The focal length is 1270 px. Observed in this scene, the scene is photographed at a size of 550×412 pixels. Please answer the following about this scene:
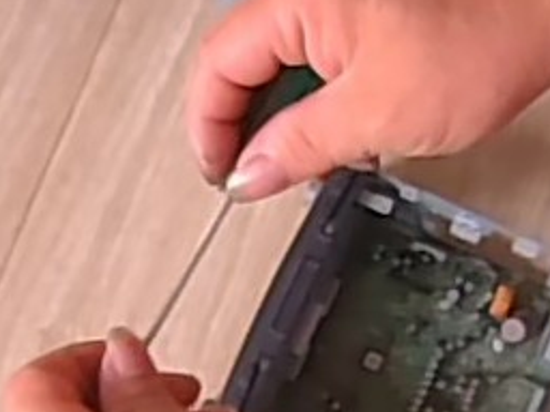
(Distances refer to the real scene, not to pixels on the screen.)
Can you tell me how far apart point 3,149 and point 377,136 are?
0.544 meters

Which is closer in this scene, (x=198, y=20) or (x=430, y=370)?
(x=430, y=370)

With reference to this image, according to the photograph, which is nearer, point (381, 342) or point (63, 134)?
point (381, 342)

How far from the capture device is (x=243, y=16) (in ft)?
1.319

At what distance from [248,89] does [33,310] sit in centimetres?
47.9

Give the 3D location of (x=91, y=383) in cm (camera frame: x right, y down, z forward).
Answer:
(-6.0, 5.9, 42.6)

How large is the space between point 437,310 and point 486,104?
42.8 cm

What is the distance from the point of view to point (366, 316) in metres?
0.815

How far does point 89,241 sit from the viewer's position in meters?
0.867

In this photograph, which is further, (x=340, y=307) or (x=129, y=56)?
(x=129, y=56)

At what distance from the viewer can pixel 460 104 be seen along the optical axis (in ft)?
1.276

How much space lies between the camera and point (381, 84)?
15.33 inches

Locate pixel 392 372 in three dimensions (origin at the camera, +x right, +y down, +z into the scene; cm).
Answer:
(7.4, 10.5, 79.7)

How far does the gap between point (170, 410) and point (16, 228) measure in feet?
1.617

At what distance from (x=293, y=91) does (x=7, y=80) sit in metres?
0.526

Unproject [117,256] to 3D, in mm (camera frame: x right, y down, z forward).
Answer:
(-104, 34, 861)

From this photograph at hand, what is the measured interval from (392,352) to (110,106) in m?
0.263

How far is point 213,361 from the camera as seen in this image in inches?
32.29

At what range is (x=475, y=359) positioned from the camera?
0.794 m

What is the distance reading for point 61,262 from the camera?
2.834ft

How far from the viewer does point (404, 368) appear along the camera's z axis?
2.614 ft
